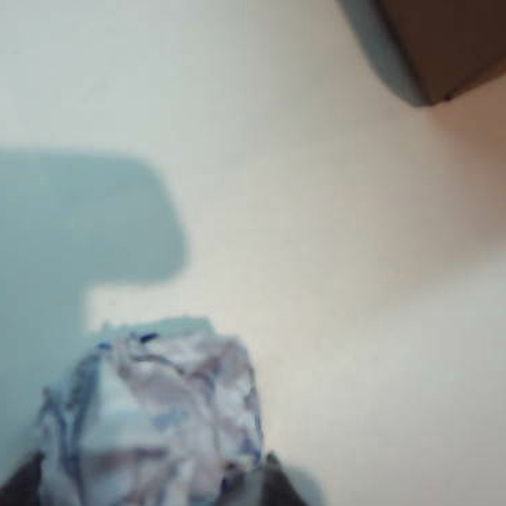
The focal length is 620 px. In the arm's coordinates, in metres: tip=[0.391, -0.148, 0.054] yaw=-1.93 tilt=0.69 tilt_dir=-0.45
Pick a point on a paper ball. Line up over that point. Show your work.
Paper ball: pixel (152, 426)
Going straight down, the gripper lands at: (154, 478)
Error right in the picture ~ -0.001 m
Error up in the picture ~ 0.008 m
Picture right, in the arm's axes = (cos(yaw), sin(yaw)) = (cos(-1.93), sin(-1.93)) = (-0.352, -0.936)
Picture up, in the arm's axes = (-sin(yaw), cos(yaw)) = (0.936, -0.352)
Move = error right * picture right + error up * picture up = -0.001 * (-0.352, -0.936) + 0.008 * (0.936, -0.352) = (0.008, -0.002) m
Goal = tip + move = (0.391, -0.148) + (0.008, -0.002) = (0.399, -0.150) m
Distance to move = sqrt(0.008**2 + (-0.002)**2) = 0.008 m
Lined up to begin with (within 0.02 m)? 0.008 < 0.02, so yes
